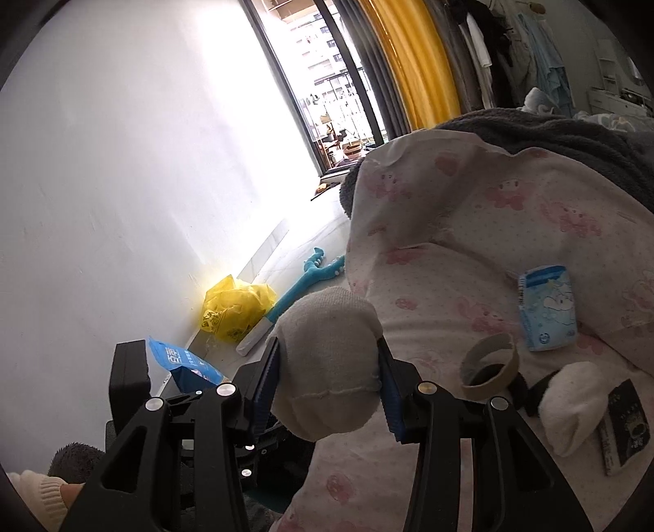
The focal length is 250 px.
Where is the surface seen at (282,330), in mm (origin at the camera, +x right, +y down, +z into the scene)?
(-20, 25, 111)

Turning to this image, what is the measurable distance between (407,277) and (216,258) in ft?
3.45

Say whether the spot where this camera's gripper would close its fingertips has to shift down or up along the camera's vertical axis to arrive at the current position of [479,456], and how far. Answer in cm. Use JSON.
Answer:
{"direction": "down", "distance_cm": 1.9}

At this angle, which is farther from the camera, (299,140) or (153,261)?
(299,140)

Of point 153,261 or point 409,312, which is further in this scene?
point 153,261

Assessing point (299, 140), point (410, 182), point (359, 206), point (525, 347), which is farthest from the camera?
point (299, 140)

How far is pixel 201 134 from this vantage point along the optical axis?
3.414ft

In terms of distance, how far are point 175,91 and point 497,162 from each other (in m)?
1.40

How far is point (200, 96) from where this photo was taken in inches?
39.28

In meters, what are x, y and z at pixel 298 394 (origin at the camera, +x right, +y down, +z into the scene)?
(-0.012, 0.049, 0.096)

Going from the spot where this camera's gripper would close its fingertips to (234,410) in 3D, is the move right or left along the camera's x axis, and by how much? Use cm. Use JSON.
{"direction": "left", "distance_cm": 3.1}

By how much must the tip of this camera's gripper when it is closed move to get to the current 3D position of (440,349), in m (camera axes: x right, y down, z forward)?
(0.101, 0.029, 0.073)

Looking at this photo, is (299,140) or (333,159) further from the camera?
(333,159)

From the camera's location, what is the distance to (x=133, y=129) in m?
0.69

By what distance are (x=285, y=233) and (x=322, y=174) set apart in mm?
943

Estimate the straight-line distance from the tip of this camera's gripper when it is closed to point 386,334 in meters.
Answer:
0.14

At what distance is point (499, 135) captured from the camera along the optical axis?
229 millimetres

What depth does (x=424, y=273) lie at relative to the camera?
29.5cm

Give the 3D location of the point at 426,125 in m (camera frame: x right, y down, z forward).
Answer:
(0.720, -1.076, 1.464)

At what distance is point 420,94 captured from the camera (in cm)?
130.9

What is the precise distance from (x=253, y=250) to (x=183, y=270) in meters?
0.48

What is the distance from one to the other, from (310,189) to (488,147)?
77.21 inches

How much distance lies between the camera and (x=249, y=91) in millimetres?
1363

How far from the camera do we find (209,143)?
1092 millimetres

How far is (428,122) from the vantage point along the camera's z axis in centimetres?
143.6

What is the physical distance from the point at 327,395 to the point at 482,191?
296 millimetres

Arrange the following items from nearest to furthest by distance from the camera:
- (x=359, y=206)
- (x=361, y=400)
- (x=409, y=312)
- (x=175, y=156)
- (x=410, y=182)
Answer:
(x=361, y=400) → (x=409, y=312) → (x=410, y=182) → (x=359, y=206) → (x=175, y=156)
